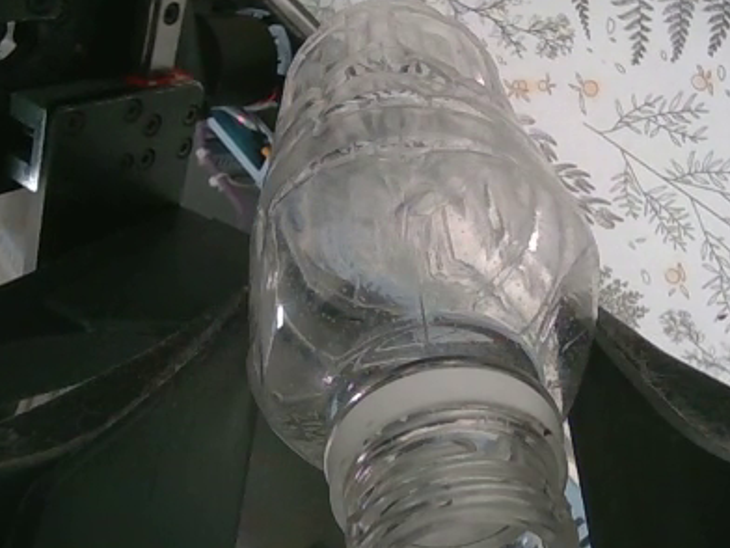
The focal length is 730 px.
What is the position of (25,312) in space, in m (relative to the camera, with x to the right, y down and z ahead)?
(-0.070, 0.008, 0.159)

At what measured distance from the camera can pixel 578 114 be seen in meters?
0.382

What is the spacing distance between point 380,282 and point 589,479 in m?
0.050

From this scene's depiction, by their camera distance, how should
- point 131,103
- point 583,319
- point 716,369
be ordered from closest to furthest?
point 583,319 < point 131,103 < point 716,369

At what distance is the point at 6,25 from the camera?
155mm

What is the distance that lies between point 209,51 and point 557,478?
1.366 ft

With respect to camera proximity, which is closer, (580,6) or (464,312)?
(464,312)

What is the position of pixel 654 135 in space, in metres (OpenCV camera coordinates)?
(0.147, -0.070, 0.357)

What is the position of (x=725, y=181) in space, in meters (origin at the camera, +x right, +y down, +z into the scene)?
(0.175, -0.044, 0.341)

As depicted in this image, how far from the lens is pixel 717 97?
0.333m

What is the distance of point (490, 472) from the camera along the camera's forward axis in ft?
0.328

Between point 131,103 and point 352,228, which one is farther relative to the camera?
point 131,103

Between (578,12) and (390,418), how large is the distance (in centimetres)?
32.7

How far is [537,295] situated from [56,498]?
68mm

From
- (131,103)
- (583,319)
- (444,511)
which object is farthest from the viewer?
(131,103)

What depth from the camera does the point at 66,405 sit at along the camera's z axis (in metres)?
0.092

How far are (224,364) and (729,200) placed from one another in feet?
0.989

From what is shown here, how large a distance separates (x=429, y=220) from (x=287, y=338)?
0.031 metres

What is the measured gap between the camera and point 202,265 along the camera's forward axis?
0.187 metres

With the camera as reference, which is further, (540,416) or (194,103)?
(194,103)

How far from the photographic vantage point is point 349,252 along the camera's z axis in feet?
0.367

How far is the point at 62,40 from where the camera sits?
0.170 metres

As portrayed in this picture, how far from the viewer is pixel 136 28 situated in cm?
18.0
